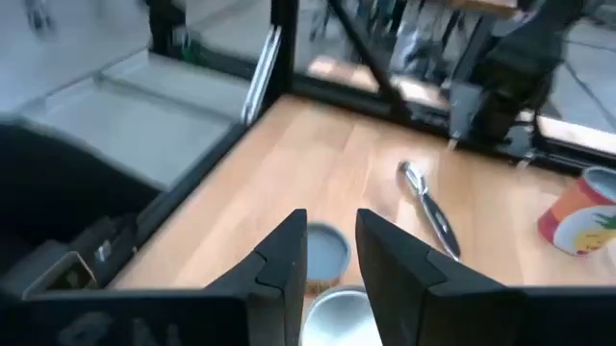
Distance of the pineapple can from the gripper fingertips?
Roughly 37.4 centimetres
